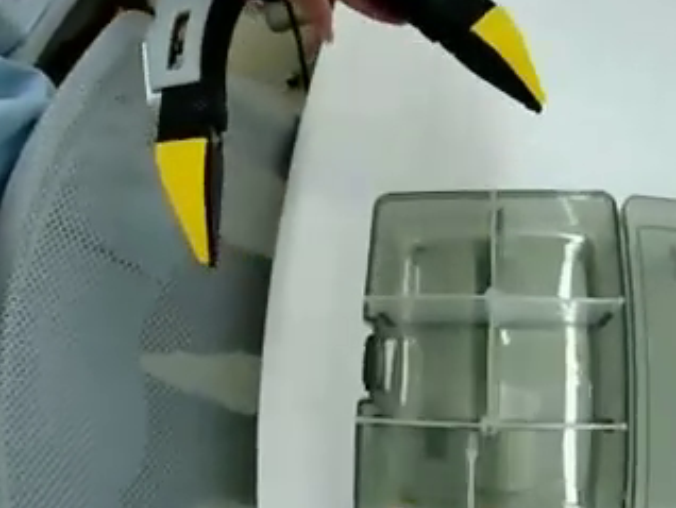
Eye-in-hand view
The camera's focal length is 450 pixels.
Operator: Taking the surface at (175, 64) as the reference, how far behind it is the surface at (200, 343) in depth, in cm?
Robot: about 13.2 cm
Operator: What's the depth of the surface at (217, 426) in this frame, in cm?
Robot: about 28.3 cm
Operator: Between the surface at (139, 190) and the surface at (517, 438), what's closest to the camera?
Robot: the surface at (517, 438)
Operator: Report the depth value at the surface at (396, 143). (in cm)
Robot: about 28.3 cm
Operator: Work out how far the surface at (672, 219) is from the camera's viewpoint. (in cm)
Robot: about 17.3 cm
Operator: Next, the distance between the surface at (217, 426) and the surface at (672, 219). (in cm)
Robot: about 30.0 cm
